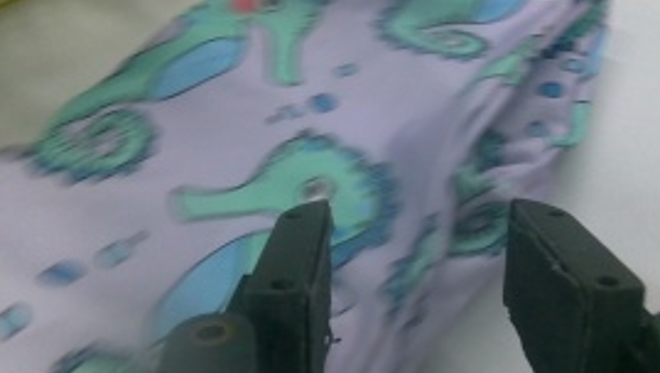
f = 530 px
**Question:** In terms of depth, which comes first from the camera: the cloth at pixel (x=258, y=150) or the spot at pixel (x=182, y=354)? Reply in plain English.
**Answer:** Should be the spot at pixel (x=182, y=354).

**Question:** I'd like the distance from the camera to the spot at pixel (x=393, y=18). Round it. Reply in plain English.
**Answer:** Approximately 8 in.

**Question:** For this photo, is the spot at pixel (x=89, y=30) or the spot at pixel (x=69, y=182) closer to the camera? Reply in plain English.
**Answer:** The spot at pixel (x=69, y=182) is nearer.

**Question:** When you look at this photo, can you tell me which of the two, the spot at pixel (x=575, y=72) or the spot at pixel (x=634, y=290), is positioned farther away from the camera that took it? Reply in plain English.
**Answer:** the spot at pixel (x=575, y=72)

**Question:** Give the depth of the spot at pixel (x=545, y=280) relative to the camera. Round it. Reply in plain English.
**Answer:** Maybe 3 in.

**Question:** What distance is there between the spot at pixel (x=575, y=72) and the cloth at pixel (x=258, y=150)? Round it. Reply in plain English.
**Answer:** My estimate is 5 in.

